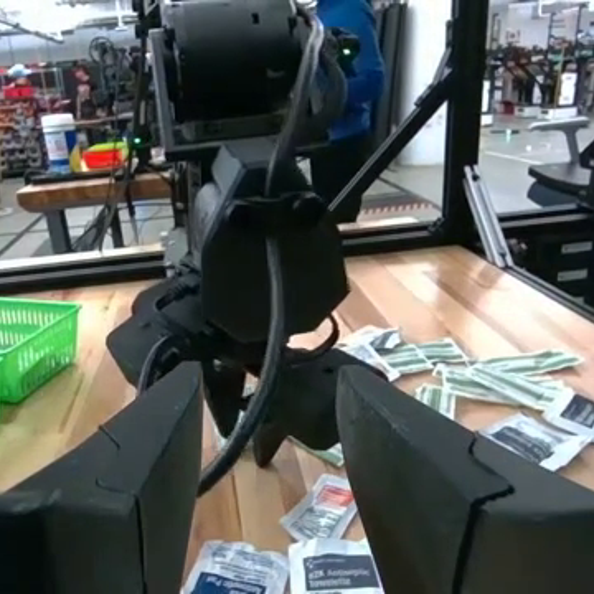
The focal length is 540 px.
(1) Would a small move of the gripper to the camera's right take it farther from the white packet at pixel (320, 517)?
(a) no
(b) yes
Solution: (a)
(2) Should a stitched panorama frame go on the left or right edge to reveal more space on the white packet at pixel (320, 517)'s side of the gripper?
(a) right
(b) left
Solution: (a)
